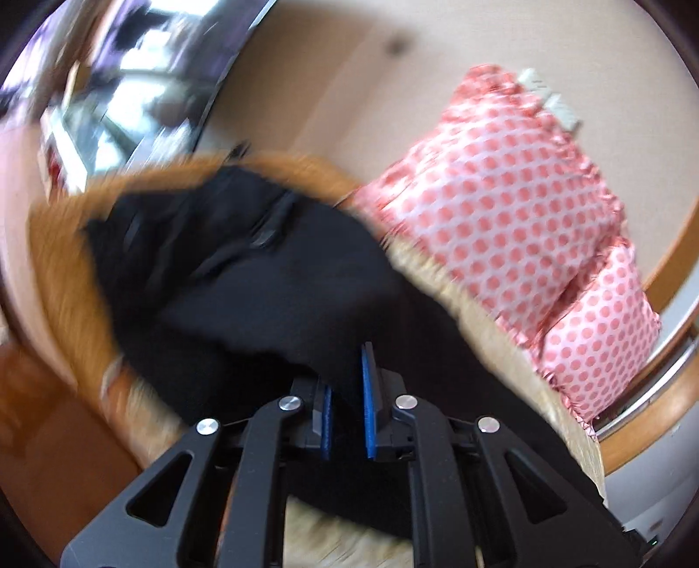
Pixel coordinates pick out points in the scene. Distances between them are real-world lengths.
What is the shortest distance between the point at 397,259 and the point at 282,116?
1.732 ft

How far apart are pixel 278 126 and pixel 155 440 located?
73.6cm

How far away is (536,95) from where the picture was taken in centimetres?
37.1

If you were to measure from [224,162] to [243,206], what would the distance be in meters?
0.15

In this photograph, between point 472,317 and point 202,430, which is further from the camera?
point 472,317

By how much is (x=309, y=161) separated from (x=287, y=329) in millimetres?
466

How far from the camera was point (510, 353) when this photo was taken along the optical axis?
41.7 centimetres

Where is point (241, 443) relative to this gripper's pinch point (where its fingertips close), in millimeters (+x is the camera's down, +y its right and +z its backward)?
(11, -31, 67)

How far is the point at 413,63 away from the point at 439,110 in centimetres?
13.6

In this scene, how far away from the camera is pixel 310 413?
0.255ft

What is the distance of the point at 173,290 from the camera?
130 millimetres

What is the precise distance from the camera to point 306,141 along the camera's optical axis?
61.4 cm

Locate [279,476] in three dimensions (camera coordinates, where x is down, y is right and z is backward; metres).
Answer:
(0.044, -0.016, -0.049)

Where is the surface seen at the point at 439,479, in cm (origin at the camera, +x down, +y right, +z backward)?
(4.4, 2.1, -4.7)

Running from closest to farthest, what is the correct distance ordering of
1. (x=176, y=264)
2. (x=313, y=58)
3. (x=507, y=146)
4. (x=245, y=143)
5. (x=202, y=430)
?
(x=202, y=430) < (x=176, y=264) < (x=507, y=146) < (x=313, y=58) < (x=245, y=143)

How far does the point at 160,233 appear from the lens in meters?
0.15

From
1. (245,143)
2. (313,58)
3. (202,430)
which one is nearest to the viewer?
(202,430)

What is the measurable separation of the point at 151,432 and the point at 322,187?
414mm

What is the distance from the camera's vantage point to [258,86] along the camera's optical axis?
22.57 inches

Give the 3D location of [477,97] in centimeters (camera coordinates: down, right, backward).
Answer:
(-40.2, 27.6, -42.0)

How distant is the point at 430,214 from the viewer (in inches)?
17.98

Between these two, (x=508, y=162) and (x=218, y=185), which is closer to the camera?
(x=218, y=185)

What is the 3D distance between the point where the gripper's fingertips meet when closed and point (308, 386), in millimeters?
39

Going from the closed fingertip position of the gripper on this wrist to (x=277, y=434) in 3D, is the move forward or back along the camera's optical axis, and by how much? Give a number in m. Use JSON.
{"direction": "back", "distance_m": 0.067}

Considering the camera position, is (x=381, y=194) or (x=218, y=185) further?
(x=381, y=194)

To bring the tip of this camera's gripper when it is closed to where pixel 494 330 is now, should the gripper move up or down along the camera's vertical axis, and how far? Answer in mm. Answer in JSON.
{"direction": "down", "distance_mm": 49}

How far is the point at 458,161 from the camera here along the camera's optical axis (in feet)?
1.42
